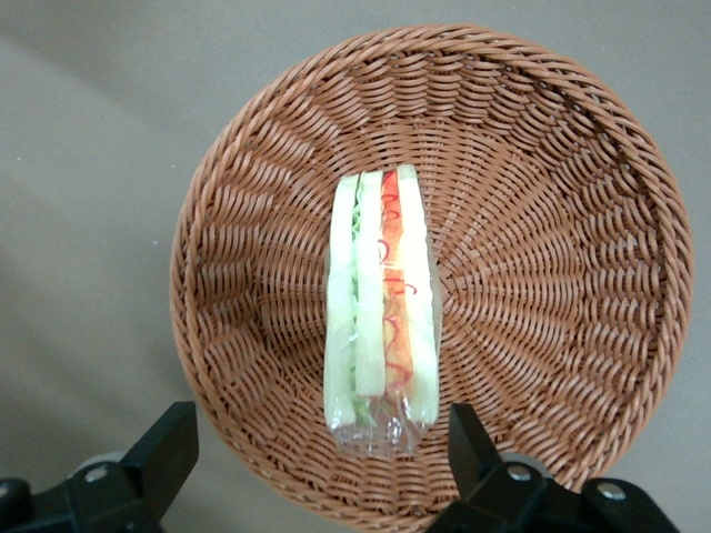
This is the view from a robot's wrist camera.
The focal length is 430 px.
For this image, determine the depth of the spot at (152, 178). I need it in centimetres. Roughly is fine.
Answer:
29
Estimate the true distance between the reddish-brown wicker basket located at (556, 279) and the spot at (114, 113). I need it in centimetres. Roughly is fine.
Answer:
31
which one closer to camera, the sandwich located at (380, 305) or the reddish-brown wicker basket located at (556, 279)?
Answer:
sandwich
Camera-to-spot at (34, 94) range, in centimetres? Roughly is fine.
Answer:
28
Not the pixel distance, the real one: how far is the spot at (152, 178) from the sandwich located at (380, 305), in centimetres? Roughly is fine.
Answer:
19
